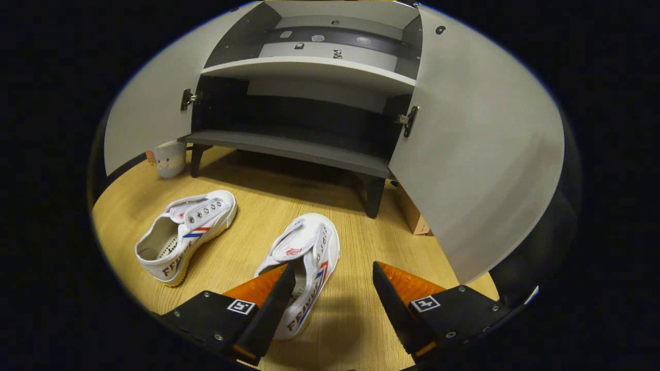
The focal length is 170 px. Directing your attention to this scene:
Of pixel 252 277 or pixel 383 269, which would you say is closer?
pixel 383 269

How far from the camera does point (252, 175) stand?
1.310ft

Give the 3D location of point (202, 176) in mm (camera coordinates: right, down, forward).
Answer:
(-336, -37, 336)

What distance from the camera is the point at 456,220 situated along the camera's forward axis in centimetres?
11.8

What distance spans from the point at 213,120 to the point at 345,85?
0.42 m

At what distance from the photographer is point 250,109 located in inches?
19.11

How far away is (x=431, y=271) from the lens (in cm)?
23.5

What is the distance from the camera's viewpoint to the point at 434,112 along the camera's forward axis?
165mm

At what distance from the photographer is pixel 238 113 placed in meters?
0.47

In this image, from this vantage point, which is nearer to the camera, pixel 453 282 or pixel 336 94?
pixel 453 282

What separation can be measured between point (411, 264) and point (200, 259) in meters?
0.36

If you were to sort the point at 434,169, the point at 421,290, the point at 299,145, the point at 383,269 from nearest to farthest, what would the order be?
1. the point at 421,290
2. the point at 383,269
3. the point at 434,169
4. the point at 299,145

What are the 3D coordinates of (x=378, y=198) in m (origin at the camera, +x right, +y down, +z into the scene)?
(0.105, 0.022, 0.347)

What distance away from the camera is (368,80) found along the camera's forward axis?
27.2cm

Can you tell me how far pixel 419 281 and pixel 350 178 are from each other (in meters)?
0.43

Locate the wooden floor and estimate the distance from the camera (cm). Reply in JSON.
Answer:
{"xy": [356, 232], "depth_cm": 30.7}

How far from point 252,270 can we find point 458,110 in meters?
0.34

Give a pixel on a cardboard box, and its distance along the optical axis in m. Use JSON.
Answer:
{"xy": [412, 216], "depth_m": 0.342}

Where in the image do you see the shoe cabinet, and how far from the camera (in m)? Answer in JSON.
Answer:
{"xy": [309, 149], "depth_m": 0.311}

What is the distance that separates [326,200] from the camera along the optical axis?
37.8 cm
